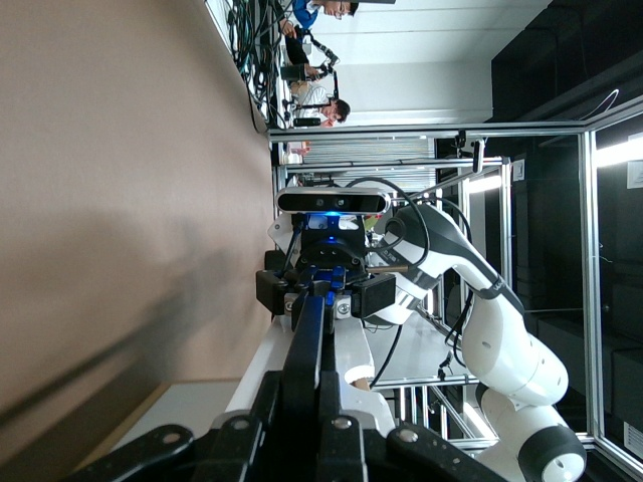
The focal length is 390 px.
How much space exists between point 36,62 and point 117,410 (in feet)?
0.852

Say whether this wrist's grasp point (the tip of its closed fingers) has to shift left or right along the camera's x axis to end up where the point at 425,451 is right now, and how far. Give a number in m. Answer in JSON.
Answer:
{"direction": "right", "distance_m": 0.037}

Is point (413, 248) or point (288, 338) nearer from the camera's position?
point (288, 338)

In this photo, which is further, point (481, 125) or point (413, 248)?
point (481, 125)

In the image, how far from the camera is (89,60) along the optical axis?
0.299 m

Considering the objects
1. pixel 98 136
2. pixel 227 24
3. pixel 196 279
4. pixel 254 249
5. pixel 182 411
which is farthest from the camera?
pixel 254 249

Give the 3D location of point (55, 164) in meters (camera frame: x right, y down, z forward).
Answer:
(-0.177, -0.053, 0.254)

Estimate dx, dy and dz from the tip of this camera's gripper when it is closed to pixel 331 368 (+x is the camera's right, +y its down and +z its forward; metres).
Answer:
(0.014, 0.002, 0.039)

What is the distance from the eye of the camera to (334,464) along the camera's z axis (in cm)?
9.1

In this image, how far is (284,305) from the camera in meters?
0.283

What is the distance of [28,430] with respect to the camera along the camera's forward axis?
221mm

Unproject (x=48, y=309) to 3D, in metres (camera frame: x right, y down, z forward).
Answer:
(-0.173, 0.040, 0.241)

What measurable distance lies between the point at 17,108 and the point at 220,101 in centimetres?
52.7

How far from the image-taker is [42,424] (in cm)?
23.2

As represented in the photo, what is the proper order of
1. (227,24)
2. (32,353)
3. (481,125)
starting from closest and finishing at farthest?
1. (32,353)
2. (227,24)
3. (481,125)

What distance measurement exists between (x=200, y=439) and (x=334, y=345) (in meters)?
0.128

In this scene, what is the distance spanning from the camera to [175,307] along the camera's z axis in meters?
0.453

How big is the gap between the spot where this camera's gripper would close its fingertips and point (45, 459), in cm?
18.5

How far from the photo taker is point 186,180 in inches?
20.20

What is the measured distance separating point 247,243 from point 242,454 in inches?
33.25

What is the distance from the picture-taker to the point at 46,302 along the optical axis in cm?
23.9

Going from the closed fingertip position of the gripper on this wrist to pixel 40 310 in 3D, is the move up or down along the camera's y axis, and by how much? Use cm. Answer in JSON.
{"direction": "up", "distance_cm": 2.2}

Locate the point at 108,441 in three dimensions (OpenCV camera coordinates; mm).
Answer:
(-167, 151, 297)

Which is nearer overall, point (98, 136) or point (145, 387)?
point (98, 136)

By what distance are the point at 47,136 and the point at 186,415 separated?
0.249 metres

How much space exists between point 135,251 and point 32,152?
141 millimetres

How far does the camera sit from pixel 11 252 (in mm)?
214
